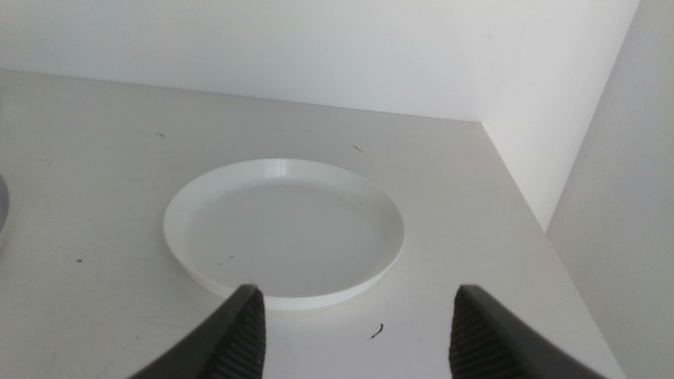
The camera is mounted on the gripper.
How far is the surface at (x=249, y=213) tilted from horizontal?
1 degree

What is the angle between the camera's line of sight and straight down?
59 degrees

